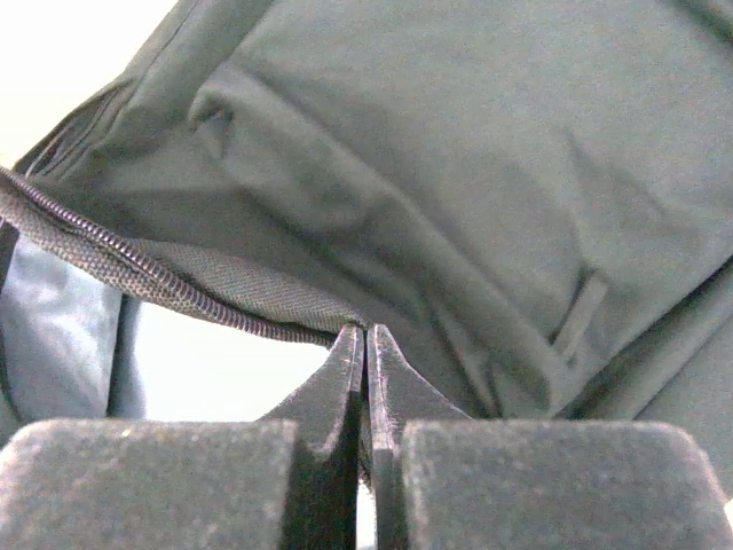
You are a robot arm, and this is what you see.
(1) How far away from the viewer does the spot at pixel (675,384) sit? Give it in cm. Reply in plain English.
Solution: The range from the camera to the spot at pixel (675,384) is 22.2 centimeters.
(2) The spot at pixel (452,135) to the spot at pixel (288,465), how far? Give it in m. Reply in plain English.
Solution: The straight-line distance between the spot at pixel (452,135) and the spot at pixel (288,465) is 0.221 meters.
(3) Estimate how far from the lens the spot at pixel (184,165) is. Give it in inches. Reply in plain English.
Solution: The spot at pixel (184,165) has a depth from the camera of 10.5 inches.
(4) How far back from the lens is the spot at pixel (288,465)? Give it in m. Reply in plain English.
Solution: The spot at pixel (288,465) appears at a camera distance of 0.034 meters.
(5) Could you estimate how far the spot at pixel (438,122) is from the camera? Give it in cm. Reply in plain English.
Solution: From the viewpoint of this photo, the spot at pixel (438,122) is 23.6 centimeters away.
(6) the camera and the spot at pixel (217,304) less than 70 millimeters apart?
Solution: no
